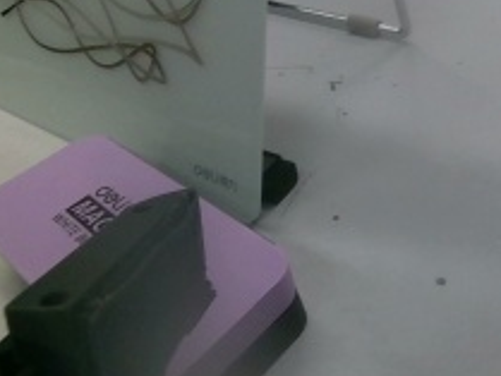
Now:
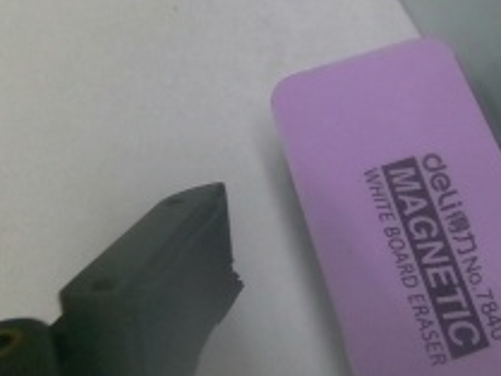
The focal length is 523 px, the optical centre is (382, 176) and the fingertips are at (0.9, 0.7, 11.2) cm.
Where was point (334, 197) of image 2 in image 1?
[30, 242]
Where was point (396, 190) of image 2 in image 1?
[79, 216]
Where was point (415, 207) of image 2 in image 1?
[96, 218]
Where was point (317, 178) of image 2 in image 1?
[15, 238]
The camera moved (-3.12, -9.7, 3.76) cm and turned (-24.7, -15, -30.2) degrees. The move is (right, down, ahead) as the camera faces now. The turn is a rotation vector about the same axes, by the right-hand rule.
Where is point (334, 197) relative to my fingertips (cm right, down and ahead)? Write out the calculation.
In image 1: (30, 242)
Lens distortion: small
Corrected for the turn = (30, 242) rotated by (24.7, 15, 30.2) degrees = (245, -125)
Shift in y = -125 - 197 = -322 px
Pixels from centre = -125 - 176 = -301 px
Depth = (focal length · move down - pixels from centre · move ahead) / shift = (523 · (-9.7) - (-301) · 3.76) / (-322) = (-5073.1 - (-1131.76)) / (-322) = -3941.34 / (-322) = 12.2 cm
Right of the camera = (x - centre x) · depth / focal length = (334 - 382) · 12.2 / 523 = -1.1 cm
Down from the camera = (y - centre y) · depth / focal length = (197 - 176) · 12.2 / 523 = 0.5 cm
From the fingertips = (right, down, depth) - fingertips = (-1.1, 0.5, 12.2) - (0.9, 0.7, 11.2) = (-2.0, -0.2, 1.0) cm
Is that point where the fingertips would close? maybe
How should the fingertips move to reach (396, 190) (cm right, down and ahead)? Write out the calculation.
In image 1: (79, 216)
Lens distortion: small
Corrected for the turn = (79, 216) rotated by (24.7, 15, 30.2) degrees = (293, -130)
Shift in y = -130 - 190 = -320 px
Pixels from centre = -130 - 176 = -306 px
Depth = (focal length · move down - pixels from centre · move ahead) / shift = (523 · (-9.7) - (-306) · 3.76) / (-320) = (-5073.1 - (-1150.56)) / (-320) = -3922.54 / (-320) = 12.3 cm
Right of the camera = (x - centre x) · depth / focal length = (396 - 382) · 12.3 / 523 = 0.3 cm
Down from the camera = (y - centre y) · depth / focal length = (190 - 176) · 12.3 / 523 = 0.3 cm
From the fingertips = (right, down, depth) - fingertips = (0.3, 0.3, 12.3) - (0.9, 0.7, 11.2) = (-0.6, -0.4, 1.1) cm
Is that point where the fingertips would close? maybe
